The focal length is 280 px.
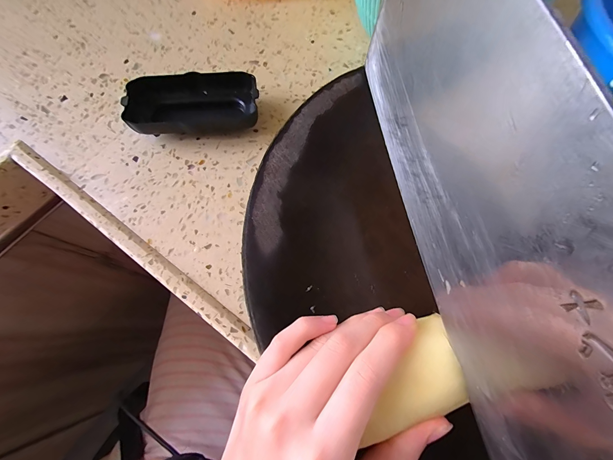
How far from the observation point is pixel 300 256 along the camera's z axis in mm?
175

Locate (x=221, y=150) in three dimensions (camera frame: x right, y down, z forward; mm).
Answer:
(-77, -72, 251)

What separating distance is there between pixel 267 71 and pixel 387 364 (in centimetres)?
28.6

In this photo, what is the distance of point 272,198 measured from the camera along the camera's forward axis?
0.616ft

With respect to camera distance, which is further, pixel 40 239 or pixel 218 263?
pixel 40 239

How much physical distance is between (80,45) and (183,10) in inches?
4.54

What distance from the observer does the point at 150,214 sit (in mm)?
232

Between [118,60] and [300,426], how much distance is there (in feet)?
1.183

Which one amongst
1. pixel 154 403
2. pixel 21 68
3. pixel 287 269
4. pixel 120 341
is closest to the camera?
pixel 287 269

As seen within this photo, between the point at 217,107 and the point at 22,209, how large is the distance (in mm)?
220

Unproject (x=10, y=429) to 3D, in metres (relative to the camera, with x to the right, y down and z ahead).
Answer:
(-0.533, 0.360, 0.499)

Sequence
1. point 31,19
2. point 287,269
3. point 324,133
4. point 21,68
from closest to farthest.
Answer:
point 287,269
point 324,133
point 21,68
point 31,19

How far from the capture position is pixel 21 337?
40.3 cm

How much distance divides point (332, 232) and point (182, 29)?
29.1 centimetres

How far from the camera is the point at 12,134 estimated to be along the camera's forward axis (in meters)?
0.257

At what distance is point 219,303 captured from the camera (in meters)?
0.207

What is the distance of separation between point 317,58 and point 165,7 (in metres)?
0.185

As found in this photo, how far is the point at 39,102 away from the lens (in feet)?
0.868

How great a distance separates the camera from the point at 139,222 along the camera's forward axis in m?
0.228

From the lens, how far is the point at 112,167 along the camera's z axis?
0.803 ft

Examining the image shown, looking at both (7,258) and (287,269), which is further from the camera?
(7,258)

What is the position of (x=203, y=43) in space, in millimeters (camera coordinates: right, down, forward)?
(-108, -197, 293)

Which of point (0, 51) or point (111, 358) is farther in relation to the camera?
point (111, 358)
